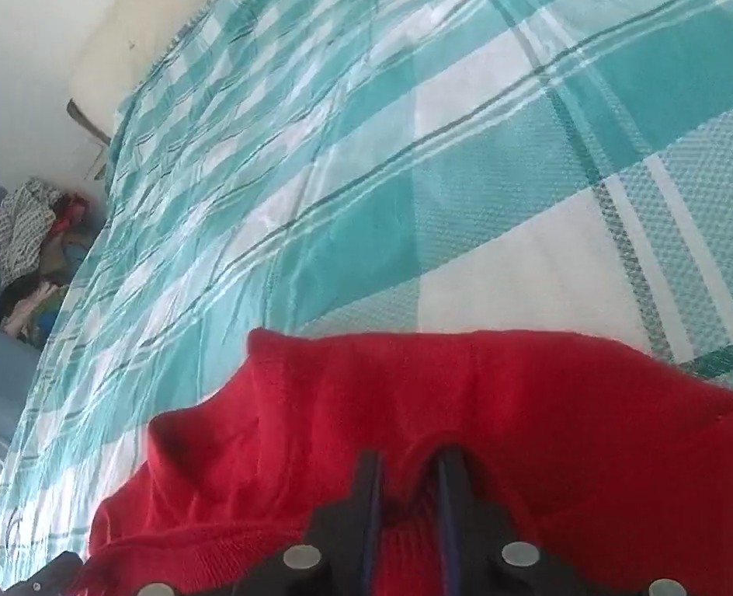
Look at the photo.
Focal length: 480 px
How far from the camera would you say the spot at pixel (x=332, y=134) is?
about 362 mm
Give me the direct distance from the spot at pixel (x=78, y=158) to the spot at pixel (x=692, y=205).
about 2257 mm
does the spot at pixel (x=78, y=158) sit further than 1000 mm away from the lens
yep
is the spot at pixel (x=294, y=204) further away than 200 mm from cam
yep
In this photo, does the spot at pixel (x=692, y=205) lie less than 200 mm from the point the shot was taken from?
yep
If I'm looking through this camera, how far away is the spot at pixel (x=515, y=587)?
about 64 mm
